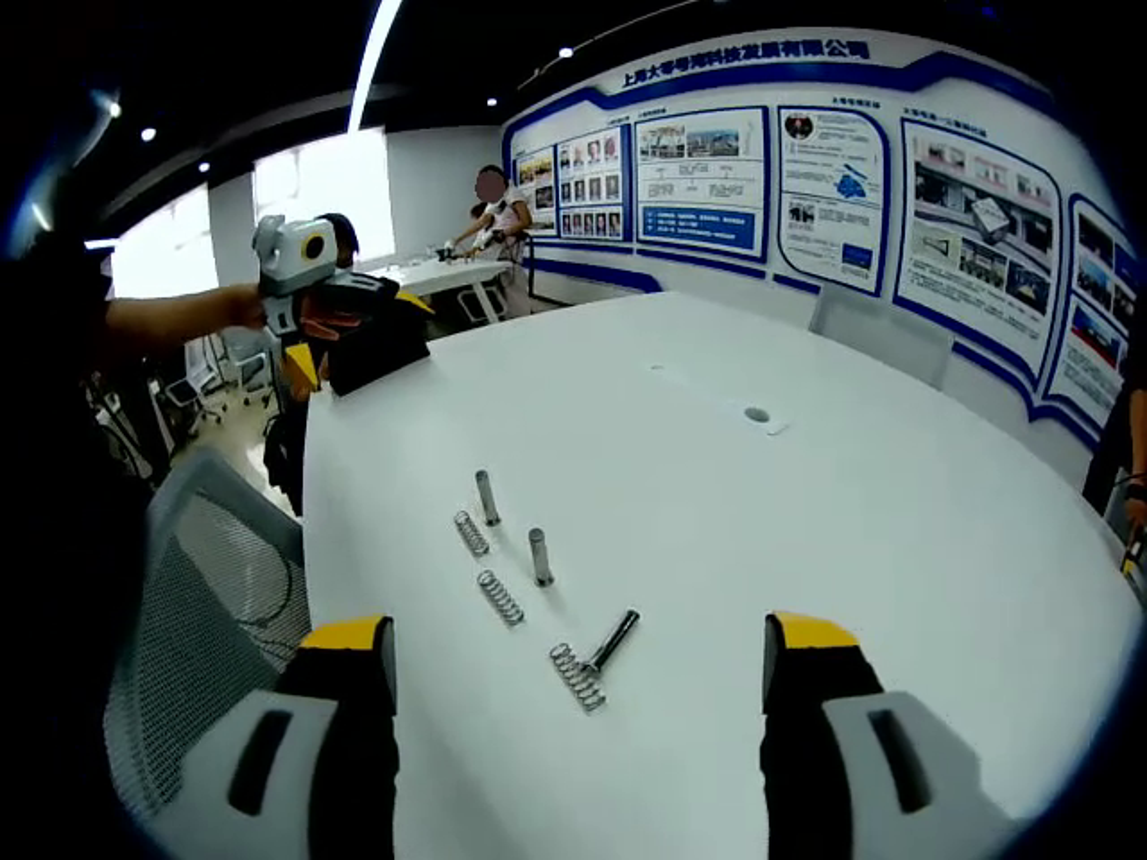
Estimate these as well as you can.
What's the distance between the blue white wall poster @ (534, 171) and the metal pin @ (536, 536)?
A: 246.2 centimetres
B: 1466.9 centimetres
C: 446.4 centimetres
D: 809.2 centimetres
C
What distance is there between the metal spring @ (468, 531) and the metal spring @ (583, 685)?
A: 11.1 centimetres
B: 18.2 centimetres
B
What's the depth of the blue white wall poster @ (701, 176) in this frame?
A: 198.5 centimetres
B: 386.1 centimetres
A
